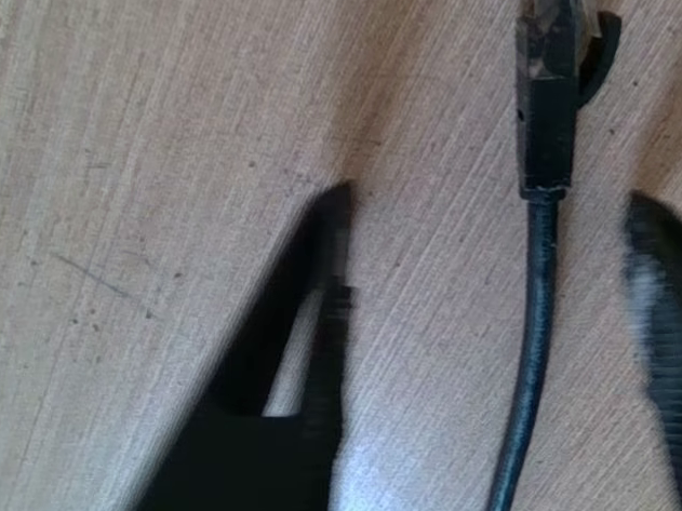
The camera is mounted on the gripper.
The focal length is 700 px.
distance from camera to the spot at pixel [681, 27] - 4.1 in
the table at [10, 164] distance from lens - 5.1 in
camera depth of the spot at pixel [504, 472] - 5.9 in
